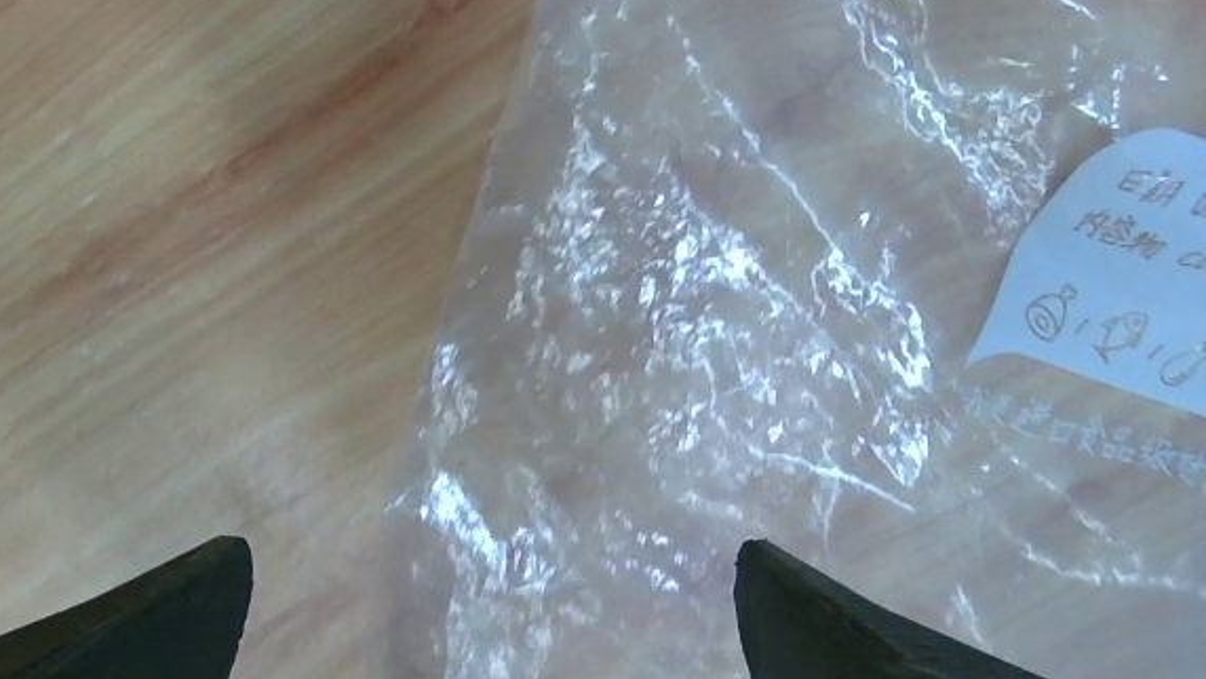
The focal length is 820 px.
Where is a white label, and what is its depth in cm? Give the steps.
Position in the image: (1101, 300)
Edges: (1089, 377), (1142, 134)
Size in the image = √((1142 - 1089)² + (377 - 134)²) = 249 px
True size ≈ 5.3 cm
Distance = focal length × true size / size in the image = 820 × 5.3 / 249 = 17.5 cm
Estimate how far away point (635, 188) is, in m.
0.172
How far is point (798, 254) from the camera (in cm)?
17.7
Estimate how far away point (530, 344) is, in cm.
18.3
